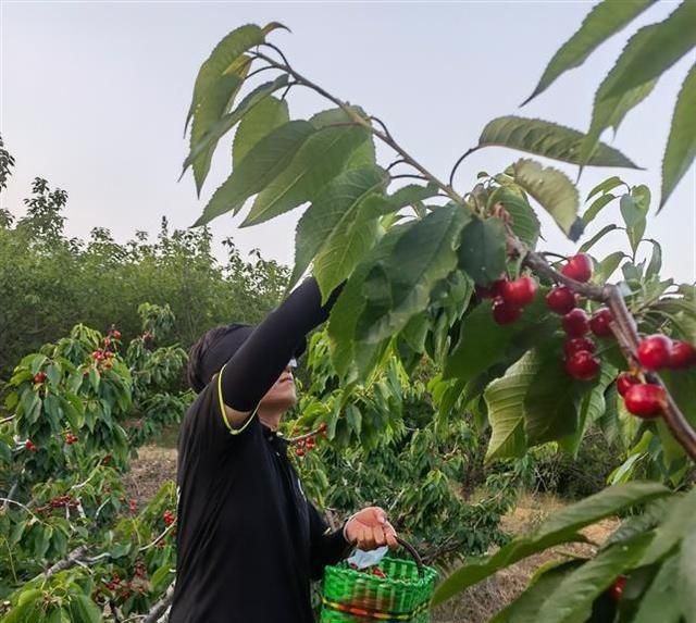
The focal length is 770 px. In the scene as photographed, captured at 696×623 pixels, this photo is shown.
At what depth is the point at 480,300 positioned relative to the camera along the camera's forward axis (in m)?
0.89

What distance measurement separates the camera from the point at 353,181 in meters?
0.66

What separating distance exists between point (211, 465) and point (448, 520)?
4705 millimetres

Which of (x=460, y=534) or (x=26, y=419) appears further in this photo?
(x=460, y=534)

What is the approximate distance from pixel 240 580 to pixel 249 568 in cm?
3

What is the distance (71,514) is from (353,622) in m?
2.88

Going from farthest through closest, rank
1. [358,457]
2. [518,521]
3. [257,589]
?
[518,521] > [358,457] > [257,589]

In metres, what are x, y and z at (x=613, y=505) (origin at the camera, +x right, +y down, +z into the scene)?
(0.16, 0.12, 0.47)

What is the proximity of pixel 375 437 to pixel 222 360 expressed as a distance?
6.84ft

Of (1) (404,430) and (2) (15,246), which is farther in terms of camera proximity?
(2) (15,246)

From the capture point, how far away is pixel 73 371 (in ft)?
12.0

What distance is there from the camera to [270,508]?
1775 millimetres

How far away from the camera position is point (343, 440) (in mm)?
3756

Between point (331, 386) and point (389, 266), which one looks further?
point (331, 386)

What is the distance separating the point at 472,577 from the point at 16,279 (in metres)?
16.2

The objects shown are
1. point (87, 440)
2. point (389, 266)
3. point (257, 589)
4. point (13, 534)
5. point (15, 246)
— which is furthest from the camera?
point (15, 246)

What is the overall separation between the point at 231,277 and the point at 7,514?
13.9 meters

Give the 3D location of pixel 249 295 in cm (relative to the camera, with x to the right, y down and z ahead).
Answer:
(-219, -36, 1708)

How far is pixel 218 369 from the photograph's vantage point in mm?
1931

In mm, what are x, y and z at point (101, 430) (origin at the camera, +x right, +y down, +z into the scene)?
(-1322, 636, 4117)

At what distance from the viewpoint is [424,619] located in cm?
196

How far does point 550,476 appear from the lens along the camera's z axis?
11.1 metres

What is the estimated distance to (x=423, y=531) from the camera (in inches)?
232
